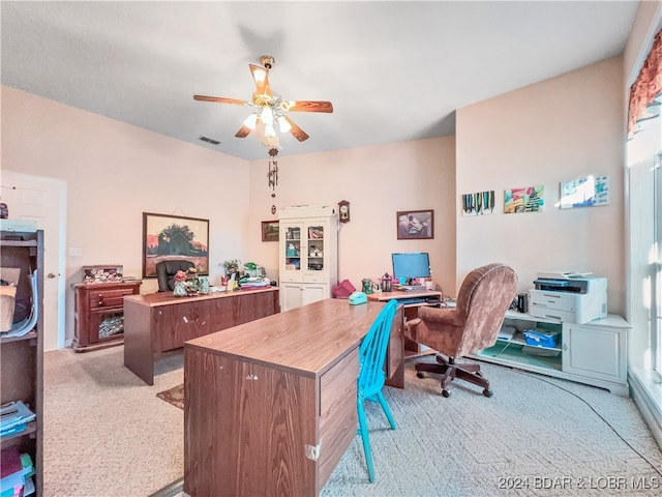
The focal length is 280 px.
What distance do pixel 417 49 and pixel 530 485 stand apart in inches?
120

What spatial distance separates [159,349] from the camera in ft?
8.09

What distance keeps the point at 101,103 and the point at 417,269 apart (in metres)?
4.34

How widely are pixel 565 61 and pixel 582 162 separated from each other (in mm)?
925

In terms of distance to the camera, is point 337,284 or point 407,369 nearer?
point 407,369

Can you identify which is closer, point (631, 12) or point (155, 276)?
point (631, 12)

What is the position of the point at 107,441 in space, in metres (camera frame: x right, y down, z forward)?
(-1.38, 1.19, 1.73)

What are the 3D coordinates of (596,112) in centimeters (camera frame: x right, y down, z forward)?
(246, -126, 261)

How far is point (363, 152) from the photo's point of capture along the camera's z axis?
4617mm

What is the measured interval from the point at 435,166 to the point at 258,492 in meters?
4.15

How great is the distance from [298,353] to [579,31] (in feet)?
10.4

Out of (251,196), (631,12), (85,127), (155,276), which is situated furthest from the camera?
(251,196)

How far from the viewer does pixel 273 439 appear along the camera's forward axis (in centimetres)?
106

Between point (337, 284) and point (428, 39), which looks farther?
point (337, 284)

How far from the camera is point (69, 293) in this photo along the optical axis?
11.3 ft

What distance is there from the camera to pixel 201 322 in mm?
2801

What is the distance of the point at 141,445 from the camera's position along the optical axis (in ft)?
5.55

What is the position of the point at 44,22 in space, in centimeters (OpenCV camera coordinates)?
(-217, -172, 213)

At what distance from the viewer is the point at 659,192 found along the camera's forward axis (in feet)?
7.18

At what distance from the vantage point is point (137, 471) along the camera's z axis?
4.92ft

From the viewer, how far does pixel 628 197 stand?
93.4 inches

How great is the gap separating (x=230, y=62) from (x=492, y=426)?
3.56 m

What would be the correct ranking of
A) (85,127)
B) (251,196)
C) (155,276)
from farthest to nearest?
(251,196) → (155,276) → (85,127)
